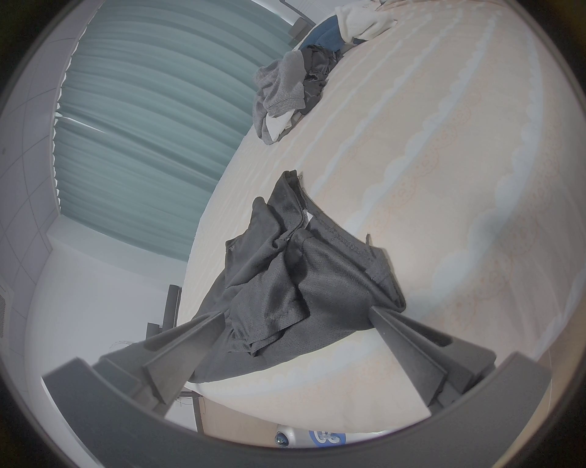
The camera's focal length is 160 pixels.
**Question:** What's the camera depth reading for point (261, 174)? Answer in metres. Tell me briefly.
**Answer:** Approximately 0.356 metres.

**Question:** Point (435, 232) or point (229, 278), farther from camera? Tell me briefly.
**Answer:** I think point (229, 278).

**Question:** Give me the depth of point (320, 315). Answer in metres. Tell me briefly.
**Answer:** Around 0.113 metres.

**Question:** Estimate the camera's range to point (399, 296). Answer in metres. Tell me briefly.
**Answer:** Point (399, 296) sits about 0.079 metres away.

**Question:** Next, the distance between point (261, 174) and point (435, 232). Answer in metres. Tell me briefly.
**Answer:** Looks like 0.352 metres.

**Question:** Point (229, 278) and point (399, 296): distance? Answer in metres. Tell me briefly.
**Answer:** Around 0.243 metres, point to point.

